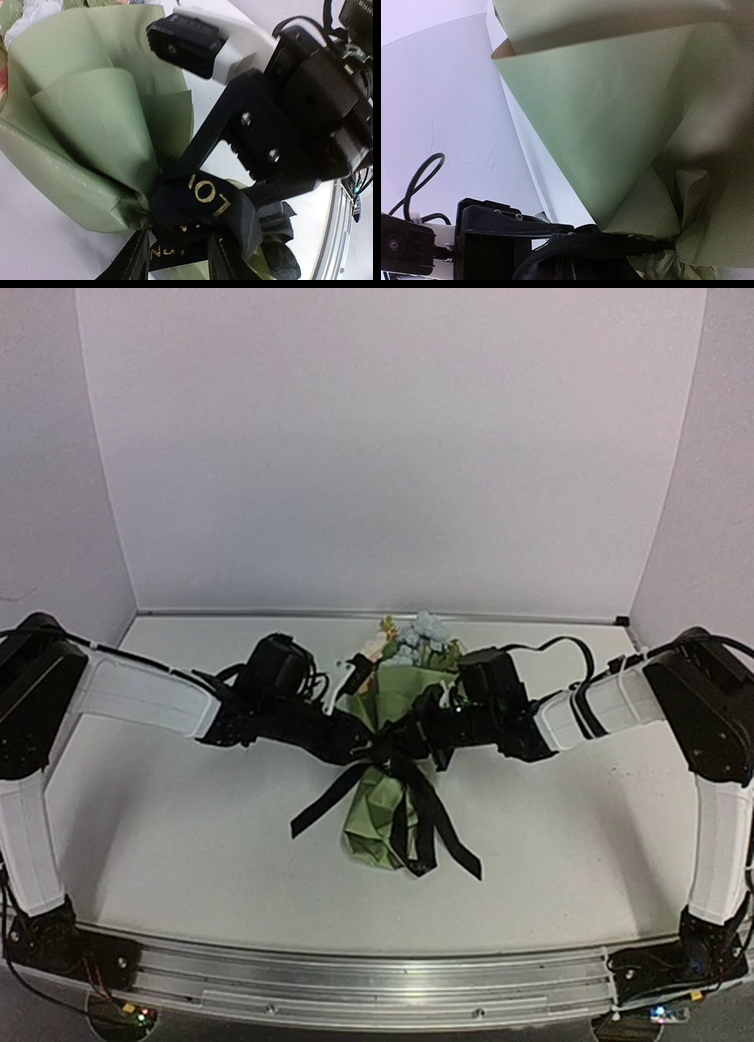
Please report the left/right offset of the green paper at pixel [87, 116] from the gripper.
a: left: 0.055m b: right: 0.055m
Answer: a
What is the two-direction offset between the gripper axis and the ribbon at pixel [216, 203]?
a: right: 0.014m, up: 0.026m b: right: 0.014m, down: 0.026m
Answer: a
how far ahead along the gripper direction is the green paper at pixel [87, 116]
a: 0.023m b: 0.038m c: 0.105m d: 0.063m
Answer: b
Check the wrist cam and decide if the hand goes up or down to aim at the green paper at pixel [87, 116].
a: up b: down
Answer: a
